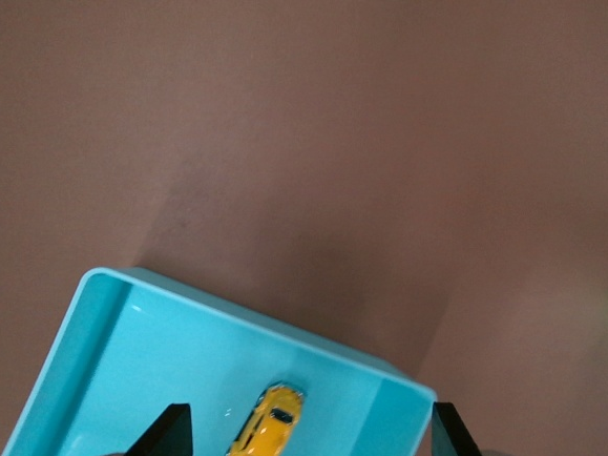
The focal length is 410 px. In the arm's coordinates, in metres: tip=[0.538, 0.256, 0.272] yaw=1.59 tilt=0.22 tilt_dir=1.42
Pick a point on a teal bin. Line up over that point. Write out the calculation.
Teal bin: pixel (105, 315)
Spot straight below the gripper: (271, 283)
Error right in the picture ≈ -0.156 m
Error up in the picture ≈ -0.016 m
Picture right, in the arm's axes = (cos(yaw), sin(yaw)) = (cos(1.59), sin(1.59)) = (-0.019, 1.000)
Picture up, in the arm's axes = (-sin(yaw), cos(yaw)) = (-1.000, -0.019)
Move = error right · picture right + error up · picture up = -0.156 · (-0.019, 1.000) + (-0.016) · (-1.000, -0.019) = (0.019, -0.156) m
Target = tip + move = (0.538, 0.256) + (0.019, -0.156) = (0.557, 0.100) m
Distance to move = √(0.019² + (-0.156)²) = 0.157 m
Lined up already (within 0.02 m)? 0.157 ≥ 0.02, so no
